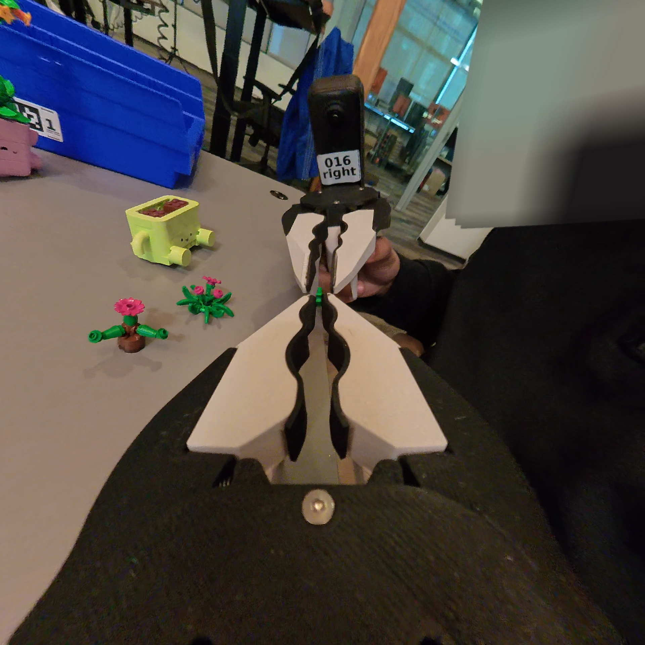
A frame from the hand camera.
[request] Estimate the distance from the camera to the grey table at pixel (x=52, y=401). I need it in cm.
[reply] roughly 14.8 cm
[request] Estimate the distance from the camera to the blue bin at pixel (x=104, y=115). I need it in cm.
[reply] roughly 29.1 cm
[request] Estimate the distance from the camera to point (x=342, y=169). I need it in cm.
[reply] roughly 25.5 cm
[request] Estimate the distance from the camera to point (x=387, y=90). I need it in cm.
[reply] roughly 475.9 cm
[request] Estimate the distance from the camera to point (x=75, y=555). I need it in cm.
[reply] roughly 4.7 cm
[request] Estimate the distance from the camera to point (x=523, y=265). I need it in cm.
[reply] roughly 24.4 cm
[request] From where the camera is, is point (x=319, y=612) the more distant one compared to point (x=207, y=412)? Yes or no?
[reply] no
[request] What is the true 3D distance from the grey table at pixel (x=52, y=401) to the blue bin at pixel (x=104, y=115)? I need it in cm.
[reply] roughly 31.4 cm
